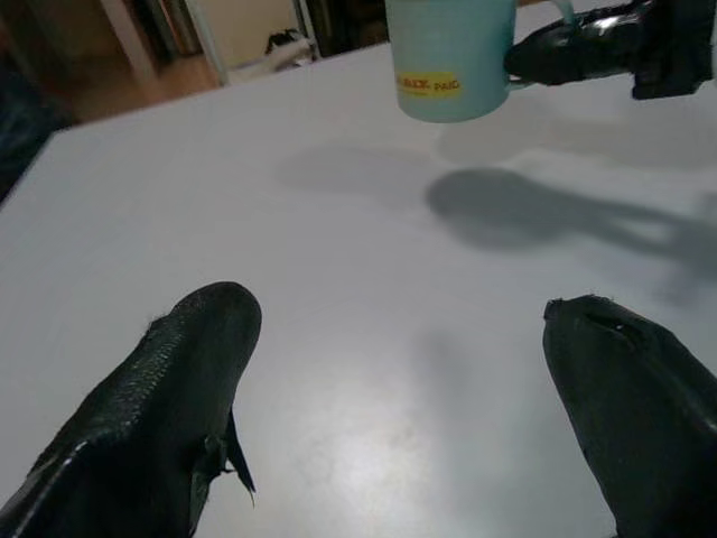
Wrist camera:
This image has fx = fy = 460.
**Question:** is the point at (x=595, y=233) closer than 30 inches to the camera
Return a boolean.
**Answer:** True

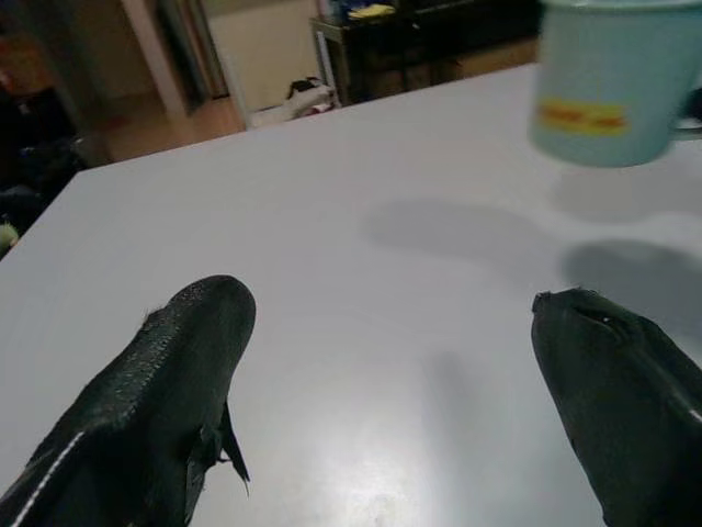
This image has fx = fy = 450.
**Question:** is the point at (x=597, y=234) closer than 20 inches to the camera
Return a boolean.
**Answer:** True

